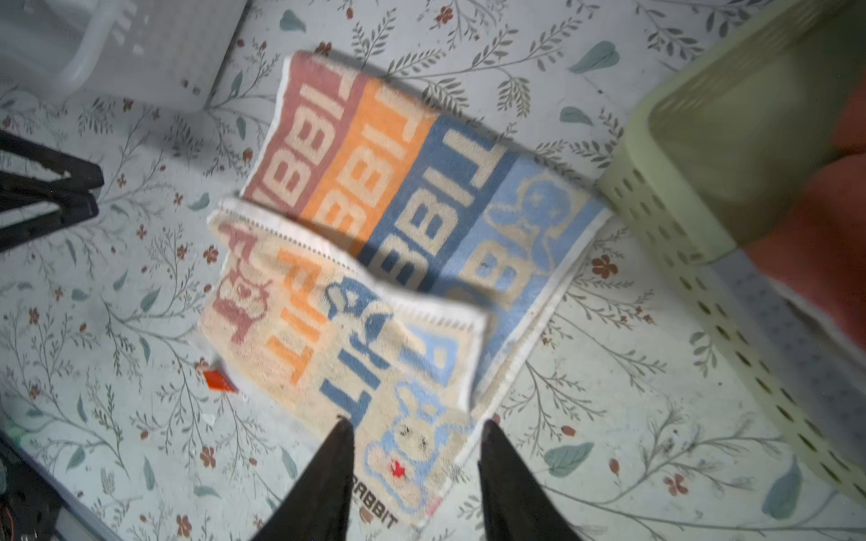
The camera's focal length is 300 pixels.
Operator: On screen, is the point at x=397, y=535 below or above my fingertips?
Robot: below
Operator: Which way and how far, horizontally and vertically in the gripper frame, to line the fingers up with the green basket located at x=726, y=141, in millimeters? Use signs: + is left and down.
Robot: [-189, -67]
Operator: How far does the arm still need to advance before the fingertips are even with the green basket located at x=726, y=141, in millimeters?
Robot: 131
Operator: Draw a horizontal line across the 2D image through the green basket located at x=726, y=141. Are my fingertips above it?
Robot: no
